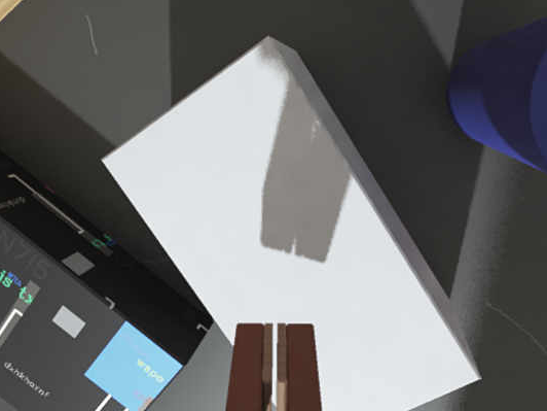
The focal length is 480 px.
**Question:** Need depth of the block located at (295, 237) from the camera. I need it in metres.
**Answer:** 0.119

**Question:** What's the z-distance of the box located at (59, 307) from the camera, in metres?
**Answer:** 0.156

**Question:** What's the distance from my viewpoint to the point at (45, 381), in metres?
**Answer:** 0.164

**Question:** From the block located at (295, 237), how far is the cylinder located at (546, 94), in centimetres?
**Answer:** 6.3

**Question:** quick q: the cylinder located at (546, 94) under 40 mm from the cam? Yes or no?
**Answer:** no

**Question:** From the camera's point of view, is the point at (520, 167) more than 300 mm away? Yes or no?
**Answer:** no

